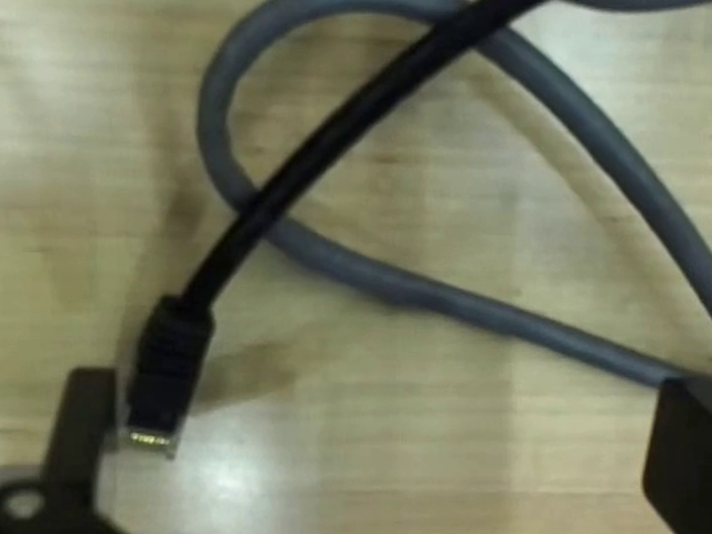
Q1. The black plug at column 166, row 364 — depth? Use a full sentence.
A1. The z-distance from the camera to the black plug at column 166, row 364 is 17 centimetres.

Q2. What is the direct line distance between the black plug at column 166, row 364 and the point at column 73, row 45? Reply in plain English.
A2. Straight-line distance, the black plug at column 166, row 364 to the point at column 73, row 45: 6 centimetres.

Q3. What's the range from the camera to the point at column 161, row 379? Use a full sentence.
A3. The point at column 161, row 379 sits 17 centimetres from the camera.

